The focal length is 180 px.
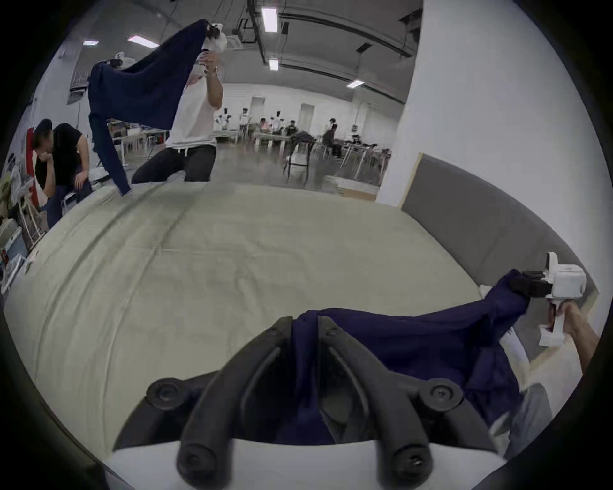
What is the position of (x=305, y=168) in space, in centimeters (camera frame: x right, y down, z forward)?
(-2.2, -130.6, 288.9)

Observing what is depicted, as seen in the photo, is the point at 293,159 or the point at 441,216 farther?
the point at 293,159

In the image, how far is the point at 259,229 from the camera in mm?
522

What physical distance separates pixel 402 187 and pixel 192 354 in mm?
1456

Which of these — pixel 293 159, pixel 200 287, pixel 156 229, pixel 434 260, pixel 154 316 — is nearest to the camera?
pixel 154 316

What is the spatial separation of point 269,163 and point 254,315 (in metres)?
3.871

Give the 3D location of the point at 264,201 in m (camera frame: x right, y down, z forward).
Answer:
(-0.166, -0.173, 0.692)

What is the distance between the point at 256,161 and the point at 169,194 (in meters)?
3.443

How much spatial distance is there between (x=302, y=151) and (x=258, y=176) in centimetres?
83.5

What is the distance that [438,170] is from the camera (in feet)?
2.433

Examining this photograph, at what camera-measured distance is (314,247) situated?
0.507 meters

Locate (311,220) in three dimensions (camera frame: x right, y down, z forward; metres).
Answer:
(0.016, -0.090, 0.639)

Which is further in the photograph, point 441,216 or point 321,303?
point 441,216

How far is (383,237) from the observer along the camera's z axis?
654mm

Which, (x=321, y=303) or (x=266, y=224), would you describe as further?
(x=266, y=224)

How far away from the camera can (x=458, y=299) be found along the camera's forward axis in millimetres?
439

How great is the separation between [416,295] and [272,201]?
2.014 feet

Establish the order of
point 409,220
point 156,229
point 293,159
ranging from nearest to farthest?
point 156,229 < point 409,220 < point 293,159

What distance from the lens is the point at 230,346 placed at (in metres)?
0.240

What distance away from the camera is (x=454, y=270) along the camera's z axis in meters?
0.579

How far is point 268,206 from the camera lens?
0.665 m

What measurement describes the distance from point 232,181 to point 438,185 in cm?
240.2

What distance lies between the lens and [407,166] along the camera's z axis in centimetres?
112.2
